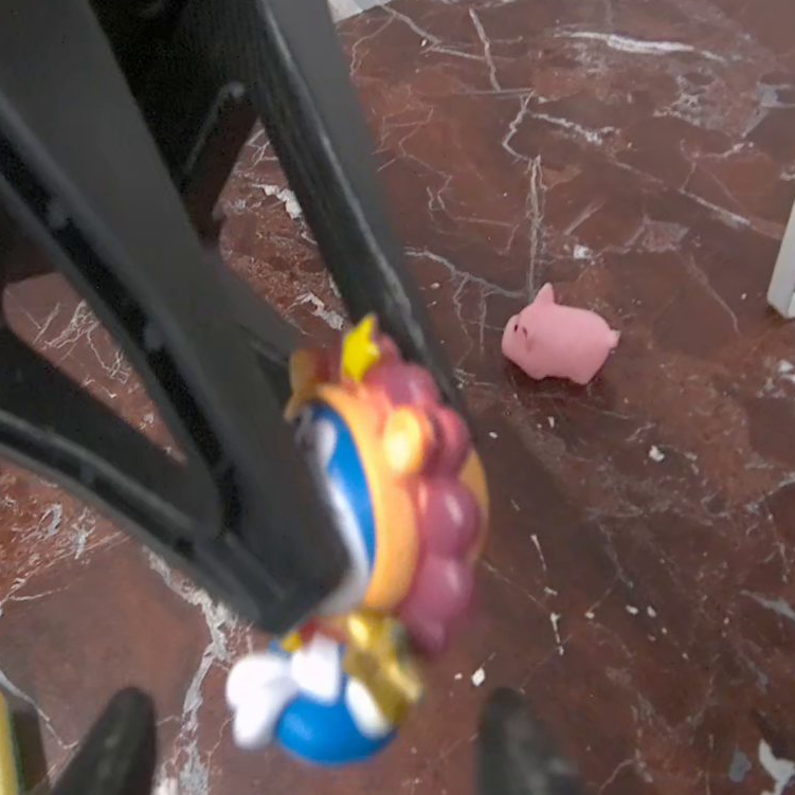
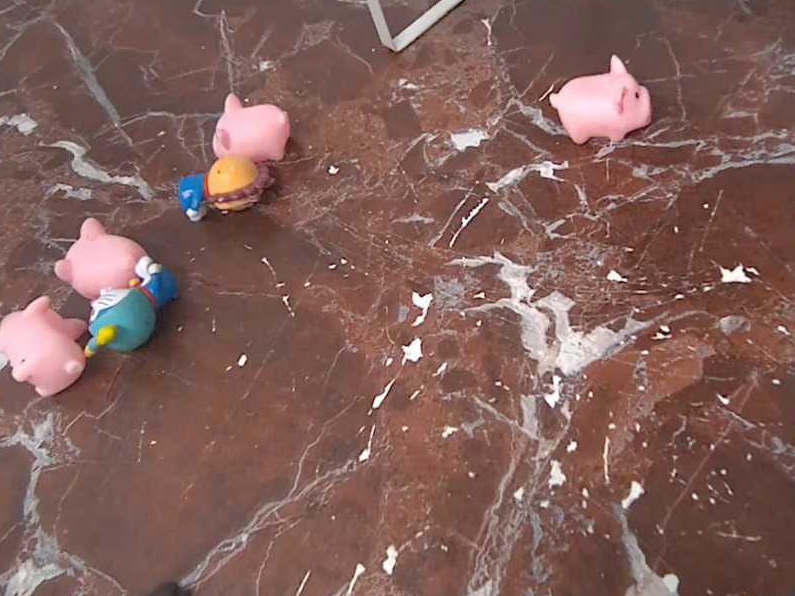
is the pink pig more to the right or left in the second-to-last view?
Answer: right
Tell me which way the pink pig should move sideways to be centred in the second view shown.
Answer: left
